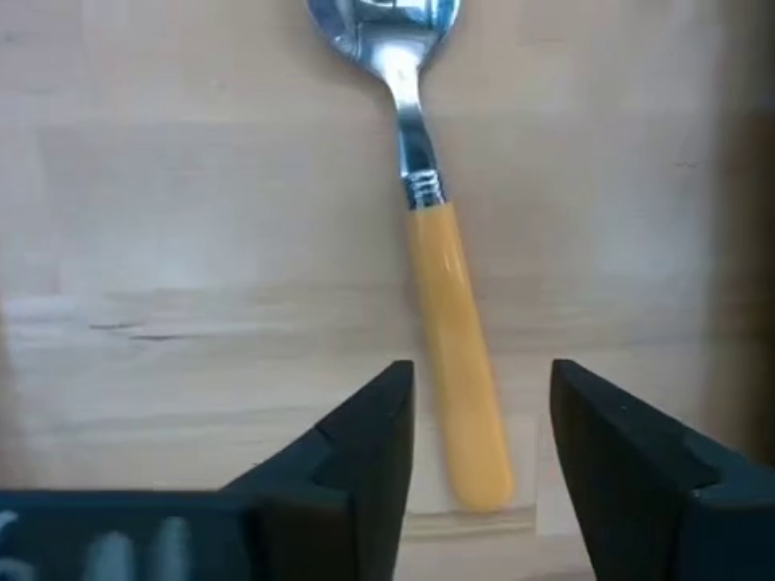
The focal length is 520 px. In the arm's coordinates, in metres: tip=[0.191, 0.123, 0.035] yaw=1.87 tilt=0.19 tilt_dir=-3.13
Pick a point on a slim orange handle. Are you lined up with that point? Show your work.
Slim orange handle: at (460, 365)
Where the gripper would land: (467, 332)
Gap right in the picture ≈ -0.002 m
Gap up in the picture ≈ -0.010 m
Picture right, in the arm's axes = (cos(yaw), sin(yaw)) = (cos(1.87), sin(1.87)) = (-0.295, 0.956)
Picture up, in the arm's axes = (-sin(yaw), cos(yaw)) = (-0.956, -0.295)
Move = gap right * picture right + gap up * picture up = -0.002 * (-0.295, 0.956) + (-0.010) * (-0.956, -0.295) = (0.010, 0.001) m
Target = tip + move = (0.191, 0.123) + (0.010, 0.001) = (0.201, 0.124) m
Length of the move = sqrt(0.010^2 + 0.001^2) = 0.010 m
Lined up (within 0.02 m)? 0.010 < 0.02, so yes
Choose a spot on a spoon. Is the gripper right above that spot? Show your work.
Spoon: at (385, 33)
Where the gripper would land: (467, 332)
Gap right in the picture ≈ -0.022 m
Gap up in the picture ≈ 0.083 m
Picture right, in the arm's axes = (cos(yaw), sin(yaw)) = (cos(1.87), sin(1.87)) = (-0.295, 0.956)
Picture up, in the arm's axes = (-sin(yaw), cos(yaw)) = (-0.956, -0.295)
Move = gap right * picture right + gap up * picture up = -0.022 * (-0.295, 0.956) + 0.083 * (-0.956, -0.295) = (-0.073, -0.046) m
Target = tip + move = (0.191, 0.123) + (-0.073, -0.046) = (0.118, 0.077) m
Length of the move = sqrt((-0.073)^2 + (-0.046)^2) = 0.086 m
Lined up (within 0.02 m)? 0.086 >= 0.02, so no
